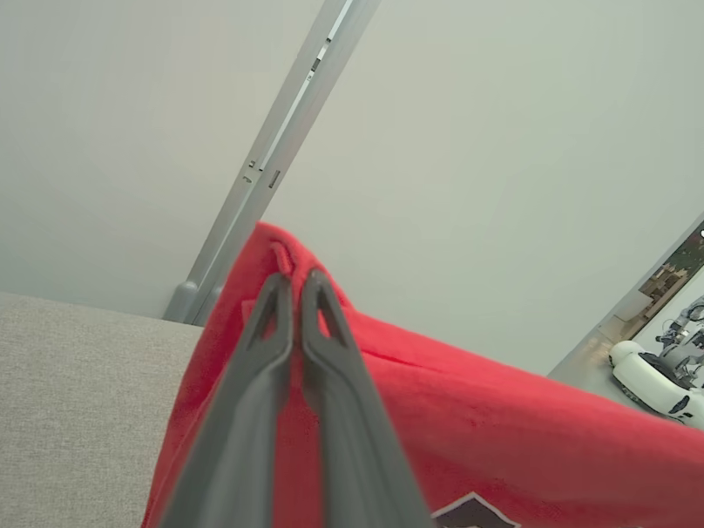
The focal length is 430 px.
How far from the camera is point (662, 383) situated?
2878 mm

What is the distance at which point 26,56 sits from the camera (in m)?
0.47

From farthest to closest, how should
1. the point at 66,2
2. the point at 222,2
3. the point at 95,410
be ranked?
the point at 222,2 > the point at 66,2 > the point at 95,410

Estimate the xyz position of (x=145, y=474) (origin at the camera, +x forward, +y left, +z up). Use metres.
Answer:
(0.290, 0.149, -0.155)

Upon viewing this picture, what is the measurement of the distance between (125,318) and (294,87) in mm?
437

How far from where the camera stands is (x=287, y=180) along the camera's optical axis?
2.443ft

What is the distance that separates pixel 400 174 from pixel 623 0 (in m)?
0.48

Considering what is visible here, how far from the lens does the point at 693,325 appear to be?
327.9 cm

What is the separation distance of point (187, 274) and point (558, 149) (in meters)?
0.77

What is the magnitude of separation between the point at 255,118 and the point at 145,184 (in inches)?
8.00

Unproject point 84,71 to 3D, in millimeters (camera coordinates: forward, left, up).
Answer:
(509, 352, 257)

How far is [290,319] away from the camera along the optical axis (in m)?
0.09

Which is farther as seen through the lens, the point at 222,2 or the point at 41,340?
the point at 222,2

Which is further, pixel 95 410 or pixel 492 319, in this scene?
pixel 492 319

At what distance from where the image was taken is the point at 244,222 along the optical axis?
0.74m

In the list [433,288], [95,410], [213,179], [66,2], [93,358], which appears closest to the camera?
[95,410]

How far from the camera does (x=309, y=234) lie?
80.9cm

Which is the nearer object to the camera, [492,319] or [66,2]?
[66,2]

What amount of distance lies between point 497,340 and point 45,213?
103.8 cm

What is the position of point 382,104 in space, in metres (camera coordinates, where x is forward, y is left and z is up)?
(0.737, -0.050, 0.271)

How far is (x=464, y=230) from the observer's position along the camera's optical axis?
940 mm

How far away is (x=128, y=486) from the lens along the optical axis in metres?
0.27

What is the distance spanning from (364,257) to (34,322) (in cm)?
63.7
